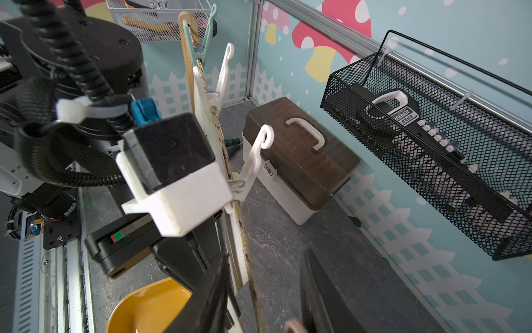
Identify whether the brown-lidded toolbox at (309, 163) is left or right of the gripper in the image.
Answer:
right
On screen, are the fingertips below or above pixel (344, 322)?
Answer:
above
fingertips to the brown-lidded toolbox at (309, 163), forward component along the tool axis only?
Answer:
0.357 metres
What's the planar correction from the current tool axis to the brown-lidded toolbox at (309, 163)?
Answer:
right: 0.117 metres and down: 0.126 metres
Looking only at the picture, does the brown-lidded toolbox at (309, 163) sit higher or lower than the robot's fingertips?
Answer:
higher
